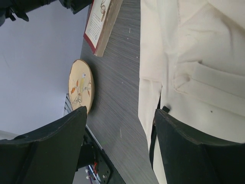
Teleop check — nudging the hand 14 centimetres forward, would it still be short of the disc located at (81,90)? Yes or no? yes
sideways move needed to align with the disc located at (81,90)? Approximately 5.8 inches to the left.
